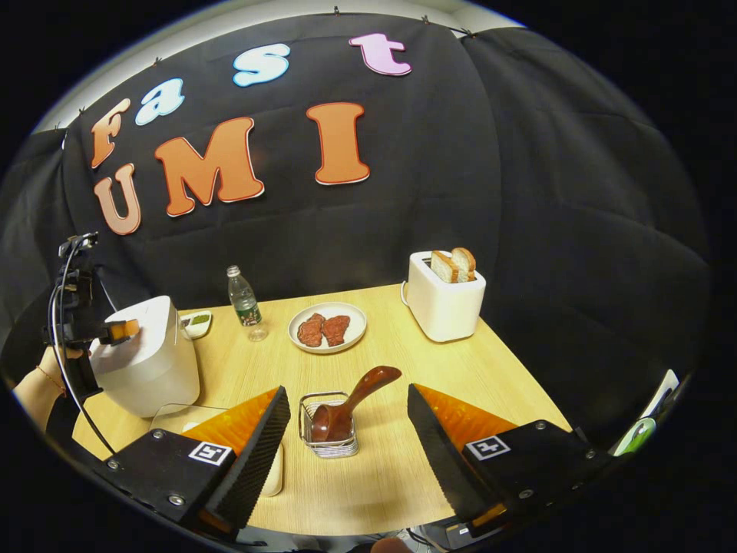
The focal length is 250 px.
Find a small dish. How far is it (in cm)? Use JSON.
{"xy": [332, 308], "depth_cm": 72.2}
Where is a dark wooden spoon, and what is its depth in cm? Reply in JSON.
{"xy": [332, 415], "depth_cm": 30.1}
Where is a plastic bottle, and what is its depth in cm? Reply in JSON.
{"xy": [239, 290], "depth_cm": 57.7}
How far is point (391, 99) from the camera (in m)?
0.545
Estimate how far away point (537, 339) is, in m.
0.618
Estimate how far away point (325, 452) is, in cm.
27.8
